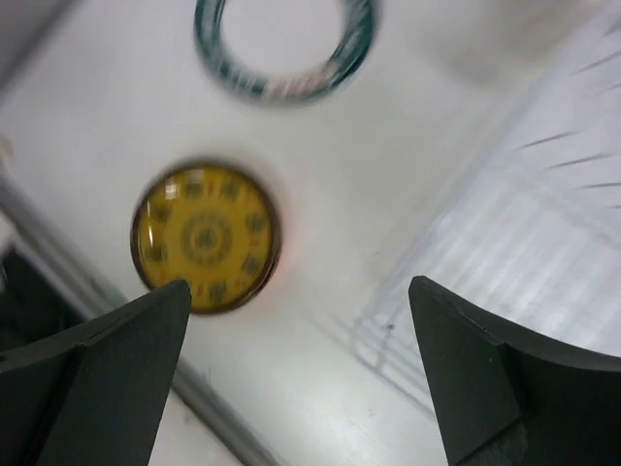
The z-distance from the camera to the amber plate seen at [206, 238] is 38.3 centimeters.
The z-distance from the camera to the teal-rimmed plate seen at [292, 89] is 38.7 centimeters.
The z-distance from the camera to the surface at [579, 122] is 35.2 centimeters.
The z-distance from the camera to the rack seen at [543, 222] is 35.2 centimeters.
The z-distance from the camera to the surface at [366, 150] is 38.1 centimeters.
